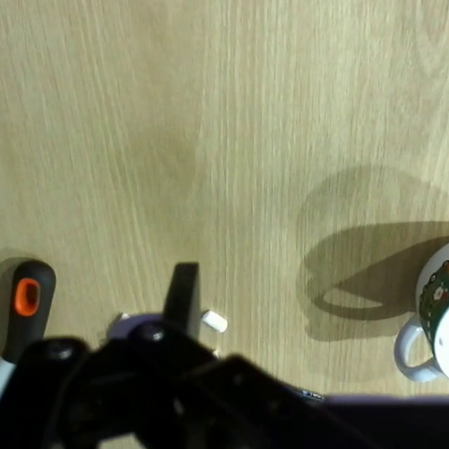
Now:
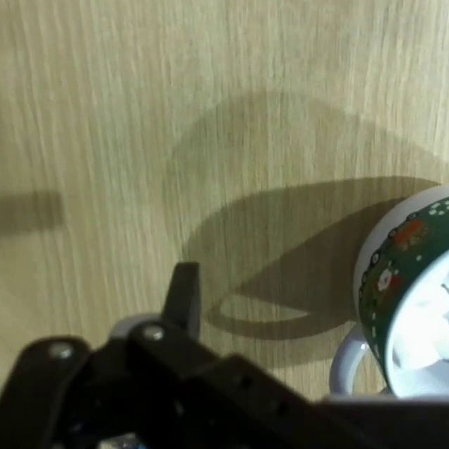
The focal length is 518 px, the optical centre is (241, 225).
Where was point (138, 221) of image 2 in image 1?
[278, 238]
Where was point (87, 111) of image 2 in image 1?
[257, 171]
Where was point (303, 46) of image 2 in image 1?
[398, 139]
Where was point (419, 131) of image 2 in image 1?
out of view
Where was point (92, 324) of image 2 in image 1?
[240, 301]
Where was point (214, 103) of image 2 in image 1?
[336, 170]
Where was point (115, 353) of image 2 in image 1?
on the gripper
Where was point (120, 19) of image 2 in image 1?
[285, 119]
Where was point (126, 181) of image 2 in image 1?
[274, 214]
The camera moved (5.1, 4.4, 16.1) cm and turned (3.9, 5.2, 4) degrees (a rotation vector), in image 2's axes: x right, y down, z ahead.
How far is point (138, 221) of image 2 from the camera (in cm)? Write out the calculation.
Same point in image 1: (278, 238)
Lens distortion: small
Without the rotation = (278, 238) rotated by (-3.9, -5.2, -4) degrees = (233, 272)
Disparity in x = 233 - 138 = 95 px
Pixels from centre = 233 - 241 = -8 px
Depth = (focal length · move right - pixels from centre · move ahead) / disparity = (518 · 5.1 - (-8) · 16.1) / 95 = (2641.8 - (-128.8)) / 95 = 2770.6 / 95 = 29.2 cm
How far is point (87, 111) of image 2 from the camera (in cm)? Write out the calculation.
Same point in image 1: (257, 171)
Lens distortion: small
Without the rotation = (257, 171) rotated by (-3.9, -5.2, -4) degrees = (207, 207)
Disparity in x = 207 - 87 = 120 px
Pixels from centre = 207 - 241 = -34 px
Depth = (focal length · move right - pixels from centre · move ahead) / disparity = (518 · 5.1 - (-34) · 16.1) / 120 = (2641.8 - (-547.4)) / 120 = 3189.2 / 120 = 26.6 cm
